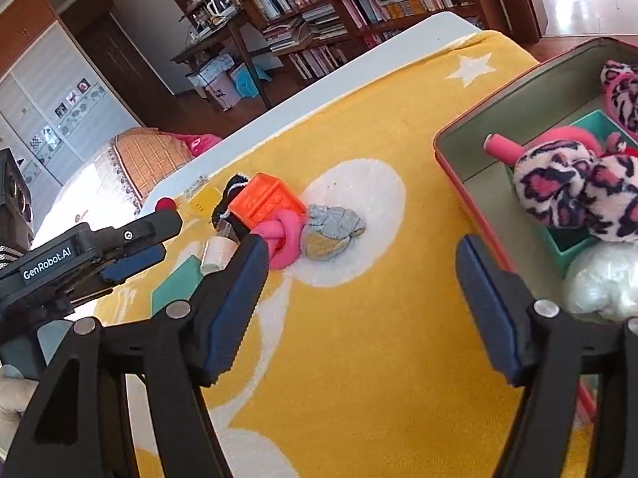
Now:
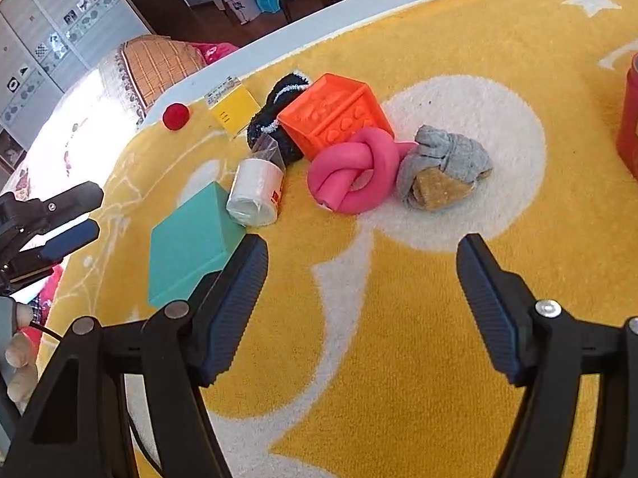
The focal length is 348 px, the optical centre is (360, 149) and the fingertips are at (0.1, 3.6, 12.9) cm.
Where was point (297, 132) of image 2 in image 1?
[239, 217]
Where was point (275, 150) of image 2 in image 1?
[230, 230]
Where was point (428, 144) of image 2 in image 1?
[312, 217]
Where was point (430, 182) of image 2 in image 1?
[314, 241]
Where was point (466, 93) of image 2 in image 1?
[359, 173]
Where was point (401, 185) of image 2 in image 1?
[302, 246]
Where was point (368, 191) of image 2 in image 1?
[284, 252]
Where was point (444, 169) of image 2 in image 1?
[321, 232]
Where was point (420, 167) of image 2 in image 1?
[308, 233]
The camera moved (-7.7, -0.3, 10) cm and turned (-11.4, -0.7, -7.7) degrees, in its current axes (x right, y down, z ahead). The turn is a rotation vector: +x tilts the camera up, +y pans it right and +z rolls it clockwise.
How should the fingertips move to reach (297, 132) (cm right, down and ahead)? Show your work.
Same point in image 1: (239, 217)
Lens distortion: too large to triangulate
Depth by eye ~ 22.5 cm
Right of the camera = (x - centre x) * depth / focal length = (297 - 360) * 22.5 / 348 = -4.1 cm
Down from the camera = (y - centre y) * depth / focal length = (132 - 149) * 22.5 / 348 = -1.1 cm
Offset = (right, down, depth) - fingertips = (-4.1, -1.1, 22.5) - (0.1, 3.6, 12.9) = (-4.2, -4.7, 9.6) cm
Would the fingertips close on that exact spot? no
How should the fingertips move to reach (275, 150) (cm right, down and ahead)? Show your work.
Same point in image 1: (230, 230)
Lens distortion: too large to triangulate
Depth by eye ~ 25.2 cm
Right of the camera = (x - centre x) * depth / focal length = (275 - 360) * 25.2 / 348 = -6.2 cm
Down from the camera = (y - centre y) * depth / focal length = (150 - 149) * 25.2 / 348 = 0.1 cm
Offset = (right, down, depth) - fingertips = (-6.2, 0.1, 25.2) - (0.1, 3.6, 12.9) = (-6.3, -3.5, 12.3) cm
Would the fingertips close on that exact spot? no
